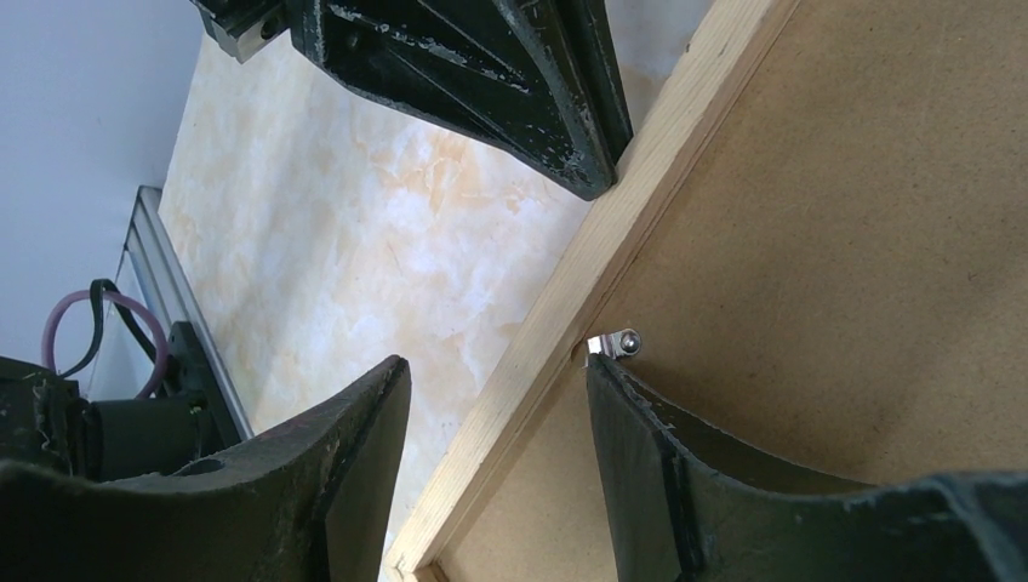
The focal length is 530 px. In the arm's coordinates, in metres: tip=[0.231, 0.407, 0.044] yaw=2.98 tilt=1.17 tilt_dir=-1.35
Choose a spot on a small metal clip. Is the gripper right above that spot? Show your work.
Small metal clip: at (618, 344)
Spot straight below the gripper: (519, 367)
Error right in the image ≈ 0.027 m
Error up in the image ≈ 0.005 m
Image right, in the arm's axes = (cos(yaw), sin(yaw)) = (cos(2.98), sin(2.98)) = (-0.987, 0.161)
Image up, in the arm's axes = (-sin(yaw), cos(yaw)) = (-0.161, -0.987)
Move = error right × image right + error up × image up = 0.027 × (-0.987, 0.161) + 0.005 × (-0.161, -0.987) = (-0.027, -0.001) m
New position = tip + move = (0.231, 0.407) + (-0.027, -0.001) = (0.204, 0.406) m
Length of the move = √((-0.027)² + (-0.001)²) = 0.027 m
Lined up (within 0.02 m)? 0.027 ≥ 0.02, so no
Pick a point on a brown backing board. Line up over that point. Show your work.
Brown backing board: at (822, 290)
Spot straight below the gripper: (519, 367)
Error right in the image ≈ 0.079 m
Error up in the image ≈ 0.016 m
Image right, in the arm's axes = (cos(yaw), sin(yaw)) = (cos(2.98), sin(2.98)) = (-0.987, 0.161)
Image up, in the arm's axes = (-sin(yaw), cos(yaw)) = (-0.161, -0.987)
Move = error right × image right + error up × image up = 0.079 × (-0.987, 0.161) + 0.016 × (-0.161, -0.987) = (-0.081, -0.003) m
New position = tip + move = (0.231, 0.407) + (-0.081, -0.003) = (0.150, 0.404) m
Length of the move = √((-0.081)² + (-0.003)²) = 0.081 m
Lined up to begin with (within 0.02 m)? 0.081 ≥ 0.02, so no
